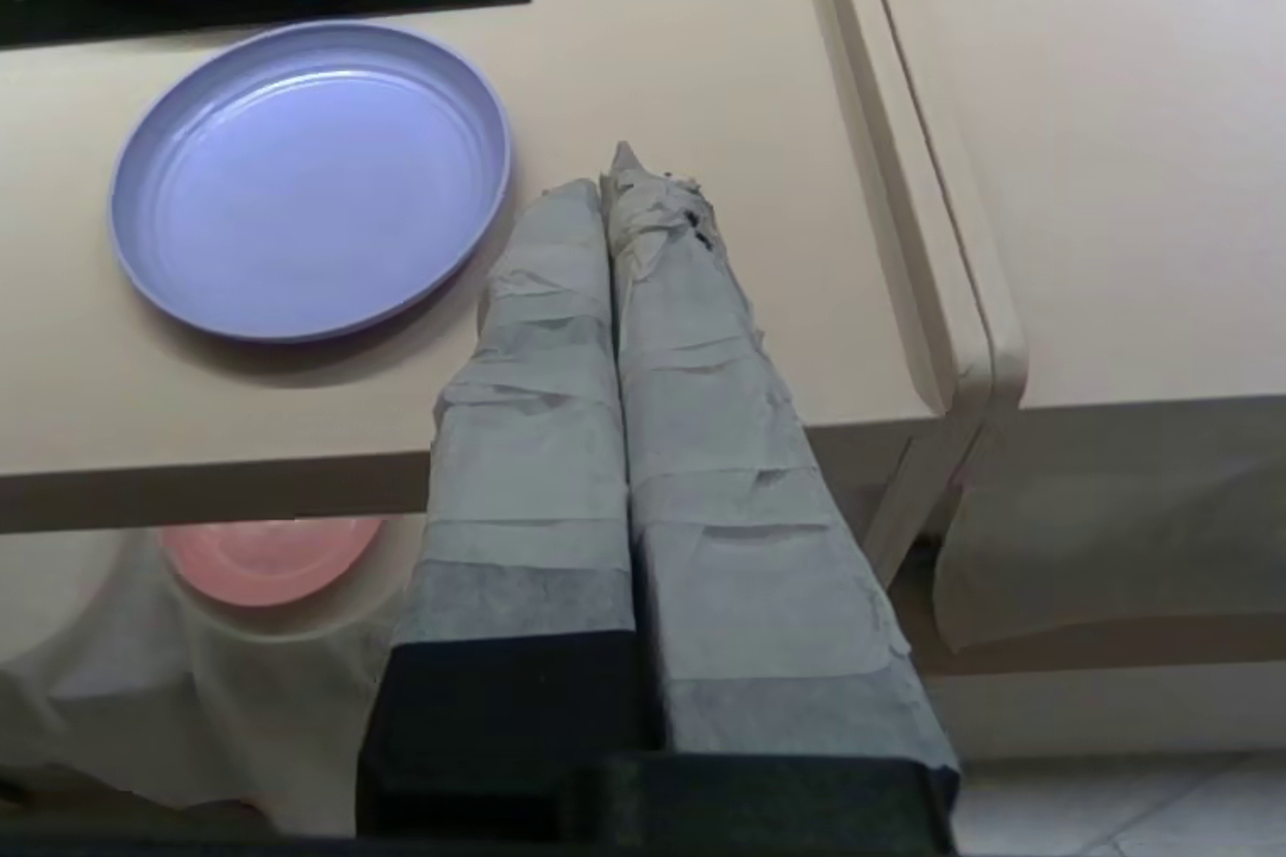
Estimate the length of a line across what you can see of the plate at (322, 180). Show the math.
Actual span ≈ 19.5 cm
Opposite edges: (111, 216), (510, 149)
Span in pixels = √((510 − 111)² + (216 − 149)²) = 405 px
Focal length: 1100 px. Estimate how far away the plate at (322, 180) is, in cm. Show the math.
Distance = focal length × actual span ÷ span in pixels = 1100 × 19.5 ÷ 405 = 53.0 cm
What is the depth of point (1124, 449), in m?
0.475
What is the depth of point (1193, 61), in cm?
54.7
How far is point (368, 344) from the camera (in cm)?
49.4
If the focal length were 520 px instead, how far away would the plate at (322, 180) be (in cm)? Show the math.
Distance = focal length × actual span ÷ span in pixels = 520 × 19.5 ÷ 405 = 25.0 cm
